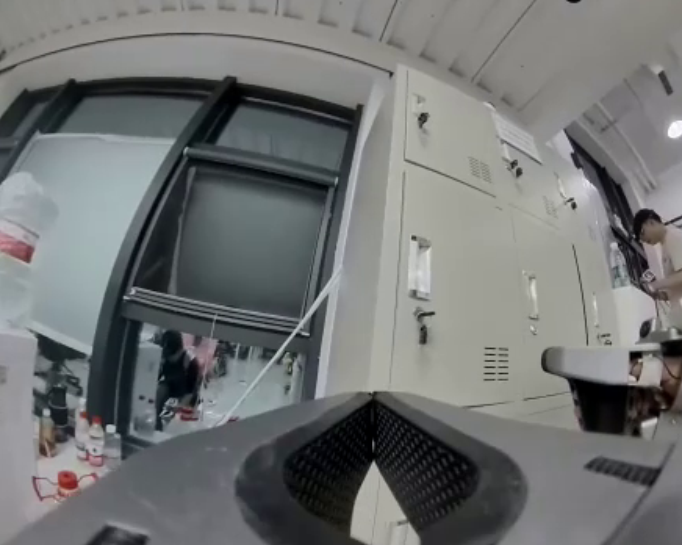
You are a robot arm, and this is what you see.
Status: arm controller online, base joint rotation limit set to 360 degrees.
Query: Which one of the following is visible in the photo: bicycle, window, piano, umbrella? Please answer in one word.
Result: Window
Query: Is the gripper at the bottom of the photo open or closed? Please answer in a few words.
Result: Closed, with the tips touching
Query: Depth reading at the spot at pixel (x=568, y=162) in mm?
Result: The camera is 705 millimeters from the spot at pixel (x=568, y=162).
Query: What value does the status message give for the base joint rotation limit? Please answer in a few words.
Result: 360 degrees
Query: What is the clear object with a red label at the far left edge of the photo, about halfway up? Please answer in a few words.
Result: A large plastic water bottle
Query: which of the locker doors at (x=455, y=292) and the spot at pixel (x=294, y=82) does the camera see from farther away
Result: Farther: the spot at pixel (x=294, y=82)
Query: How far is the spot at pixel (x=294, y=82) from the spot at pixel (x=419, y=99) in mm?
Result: I'd say 1283 millimeters.
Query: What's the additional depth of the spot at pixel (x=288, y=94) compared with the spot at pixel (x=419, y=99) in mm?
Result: I'd say 904 millimeters.
